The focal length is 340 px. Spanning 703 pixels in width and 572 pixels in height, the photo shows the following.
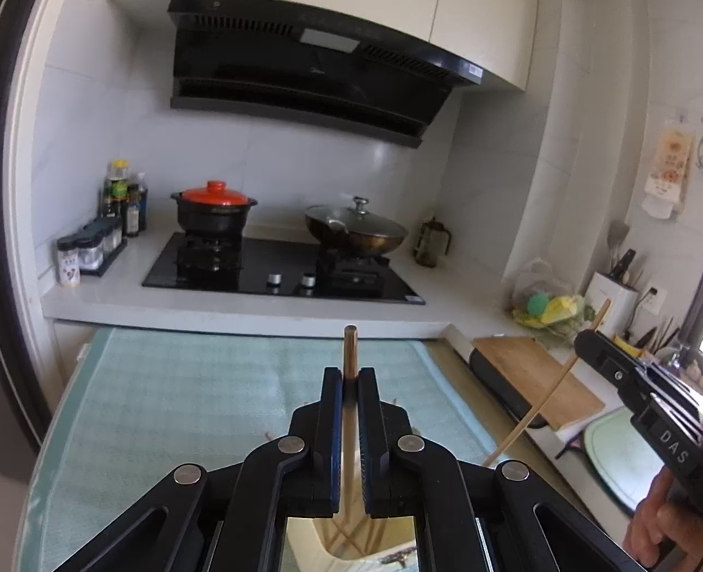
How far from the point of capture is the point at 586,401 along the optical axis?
0.59 meters

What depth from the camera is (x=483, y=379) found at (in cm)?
71.2

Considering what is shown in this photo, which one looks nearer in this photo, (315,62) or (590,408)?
(590,408)

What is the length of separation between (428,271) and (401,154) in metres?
0.46

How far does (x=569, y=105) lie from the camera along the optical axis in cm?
79.6

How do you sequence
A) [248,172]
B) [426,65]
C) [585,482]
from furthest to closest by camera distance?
[248,172]
[426,65]
[585,482]

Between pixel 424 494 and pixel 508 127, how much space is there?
3.864 feet

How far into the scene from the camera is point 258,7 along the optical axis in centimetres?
58.1

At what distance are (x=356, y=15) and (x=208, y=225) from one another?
0.67 meters

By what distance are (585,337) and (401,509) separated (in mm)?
165

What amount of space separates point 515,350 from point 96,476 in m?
0.88

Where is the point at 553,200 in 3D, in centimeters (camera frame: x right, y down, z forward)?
(65.5, -28.0, 92.4)

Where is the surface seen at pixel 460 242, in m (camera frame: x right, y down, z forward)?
(0.405, -0.163, 1.198)

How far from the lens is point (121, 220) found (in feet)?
2.69

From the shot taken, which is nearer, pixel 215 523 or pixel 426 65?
pixel 215 523

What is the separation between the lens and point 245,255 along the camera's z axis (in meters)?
0.98

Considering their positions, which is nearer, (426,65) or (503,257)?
(426,65)

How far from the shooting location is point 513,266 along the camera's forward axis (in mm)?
979

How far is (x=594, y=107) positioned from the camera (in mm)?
770

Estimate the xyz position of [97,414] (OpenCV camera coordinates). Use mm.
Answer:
(-407, 204, 396)

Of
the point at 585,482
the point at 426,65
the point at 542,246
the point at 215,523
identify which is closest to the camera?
the point at 215,523

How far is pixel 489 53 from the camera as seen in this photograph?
2.538ft

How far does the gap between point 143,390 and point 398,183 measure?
112.9 centimetres
